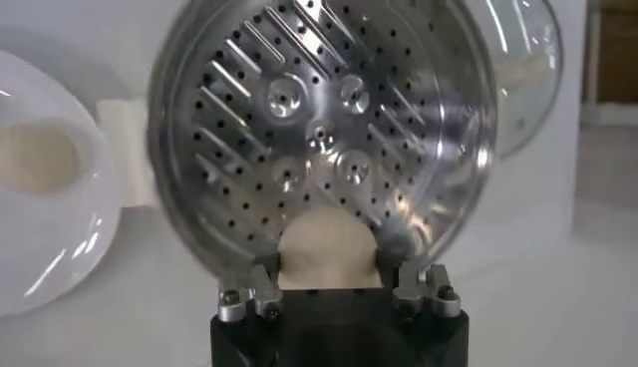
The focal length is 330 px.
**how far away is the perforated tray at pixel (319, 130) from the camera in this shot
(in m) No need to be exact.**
0.33 m.

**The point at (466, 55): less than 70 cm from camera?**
Yep.

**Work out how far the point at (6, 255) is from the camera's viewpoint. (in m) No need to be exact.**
0.40 m.

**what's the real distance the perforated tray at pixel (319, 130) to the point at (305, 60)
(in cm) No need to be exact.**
7 cm.

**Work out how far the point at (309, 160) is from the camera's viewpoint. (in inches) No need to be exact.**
13 in.

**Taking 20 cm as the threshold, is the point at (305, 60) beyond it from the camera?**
Yep.

